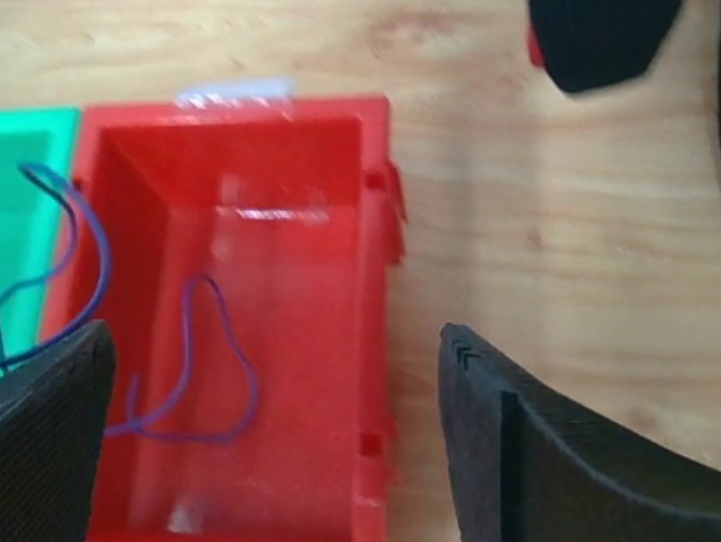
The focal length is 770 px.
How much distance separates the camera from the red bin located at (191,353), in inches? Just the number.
13.0

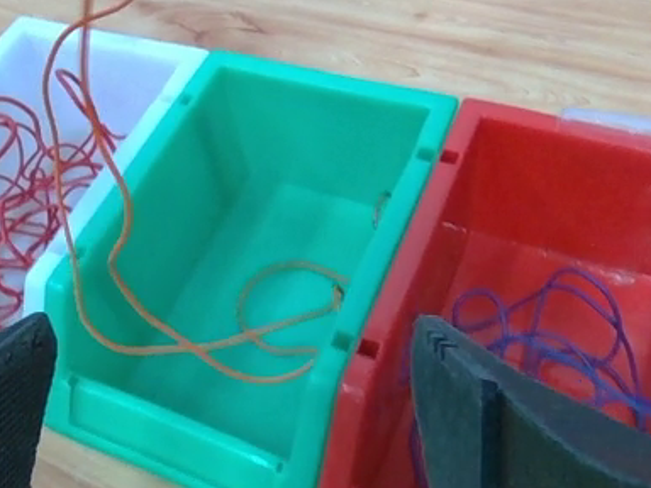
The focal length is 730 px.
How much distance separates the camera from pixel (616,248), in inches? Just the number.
13.0

